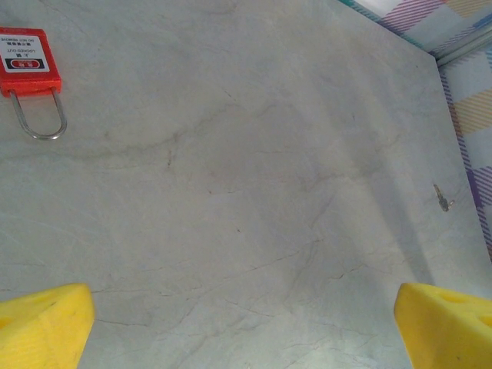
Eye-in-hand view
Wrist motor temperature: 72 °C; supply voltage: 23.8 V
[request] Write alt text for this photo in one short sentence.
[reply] A mostly bare grey marbled surface seen from above, with a red lockout padlock near one edge and yellow gripper fingers in view.
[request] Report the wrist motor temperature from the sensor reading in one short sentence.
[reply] The wrist motor temperature is 72 °C.
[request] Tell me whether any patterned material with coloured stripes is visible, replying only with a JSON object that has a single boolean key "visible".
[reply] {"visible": true}
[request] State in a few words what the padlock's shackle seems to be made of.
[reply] Shiny silver-coloured metal
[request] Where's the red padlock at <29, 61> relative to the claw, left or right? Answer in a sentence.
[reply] The side of the gripper that the red padlock at <29, 61> is on is the left.
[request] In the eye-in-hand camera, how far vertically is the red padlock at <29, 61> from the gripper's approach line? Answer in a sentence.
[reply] In the end effector's frame, the red padlock at <29, 61>'s up/down displacement from the approach line is 5.8 cm up.
